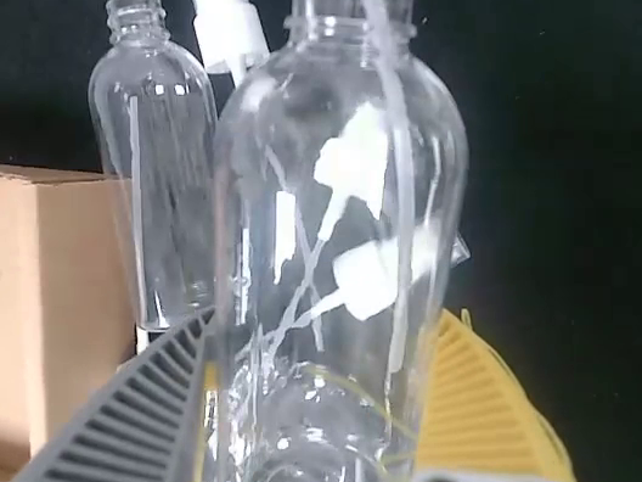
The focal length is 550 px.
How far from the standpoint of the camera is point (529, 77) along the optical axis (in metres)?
0.187

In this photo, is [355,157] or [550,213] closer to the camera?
[355,157]

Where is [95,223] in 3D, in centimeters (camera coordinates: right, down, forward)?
(-8.1, -0.6, 19.7)

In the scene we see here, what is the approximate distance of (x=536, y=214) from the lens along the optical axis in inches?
7.49

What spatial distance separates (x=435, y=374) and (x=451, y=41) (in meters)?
0.119

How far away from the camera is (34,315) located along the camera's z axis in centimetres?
17.4

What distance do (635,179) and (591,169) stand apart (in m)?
0.013

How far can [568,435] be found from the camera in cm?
19.3

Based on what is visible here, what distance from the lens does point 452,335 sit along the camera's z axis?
14.4 cm

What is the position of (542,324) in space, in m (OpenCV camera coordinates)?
(0.076, 0.029, 0.192)

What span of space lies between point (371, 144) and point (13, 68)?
233mm

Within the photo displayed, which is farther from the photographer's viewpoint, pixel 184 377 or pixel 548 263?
pixel 548 263

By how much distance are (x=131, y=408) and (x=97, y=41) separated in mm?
189

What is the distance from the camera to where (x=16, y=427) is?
0.282 metres

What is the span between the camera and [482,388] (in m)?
0.127

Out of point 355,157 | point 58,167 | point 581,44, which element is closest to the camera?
point 355,157

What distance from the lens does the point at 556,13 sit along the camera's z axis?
0.600ft
